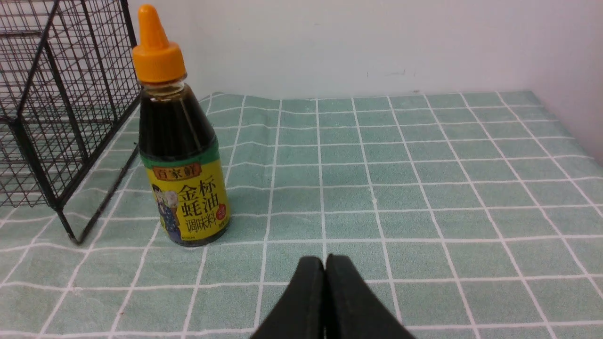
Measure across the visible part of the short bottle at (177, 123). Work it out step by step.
Physical size ≈ 4.8 cm
Opposite edges: (139, 135), (205, 115)
Size in pixels = √((205 − 139)² + (135 − 115)²) = 69 px
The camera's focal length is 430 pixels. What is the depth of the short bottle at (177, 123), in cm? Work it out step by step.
Distance from the camera = focal length × physical size / size in pixels = 430 × 4.8 / 69 = 29.9 cm
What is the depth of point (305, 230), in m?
0.370
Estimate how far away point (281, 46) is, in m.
0.552
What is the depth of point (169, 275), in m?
0.334
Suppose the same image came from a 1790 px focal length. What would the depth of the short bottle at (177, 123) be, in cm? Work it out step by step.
Distance from the camera = focal length × physical size / size in pixels = 1790 × 4.8 / 69 = 124.5 cm
